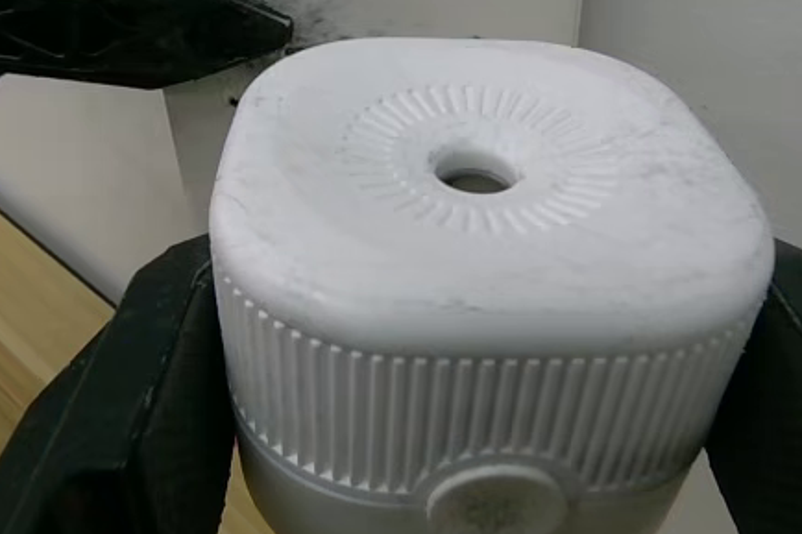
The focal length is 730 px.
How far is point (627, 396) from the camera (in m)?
0.065
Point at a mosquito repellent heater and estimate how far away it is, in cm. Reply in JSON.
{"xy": [475, 278], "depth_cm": 6.2}
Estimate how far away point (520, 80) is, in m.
0.095
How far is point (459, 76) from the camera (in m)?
0.095
